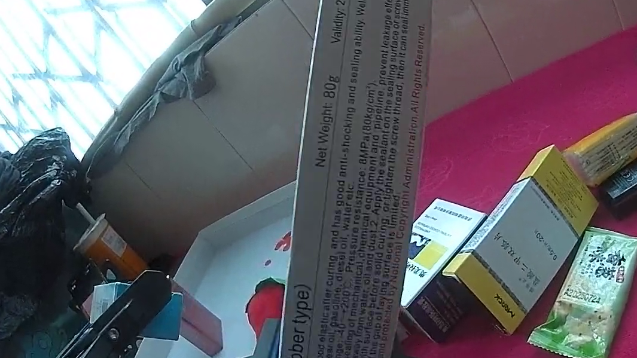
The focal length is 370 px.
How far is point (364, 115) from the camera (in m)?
0.08
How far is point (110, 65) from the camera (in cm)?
68.5
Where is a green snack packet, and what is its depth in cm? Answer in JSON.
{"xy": [579, 328], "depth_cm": 16.9}
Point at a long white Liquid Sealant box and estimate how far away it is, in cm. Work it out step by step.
Location: (360, 147)
Opposite edges: (293, 220), (410, 234)
Apparent size = sqrt((410 - 293)^2 + (234 - 220)^2) = 118 px
Physical size ≈ 2.7 cm
Distance = focal length * physical size / apparent size = 370 * 2.7 / 118 = 8.5 cm
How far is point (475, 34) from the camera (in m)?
0.38
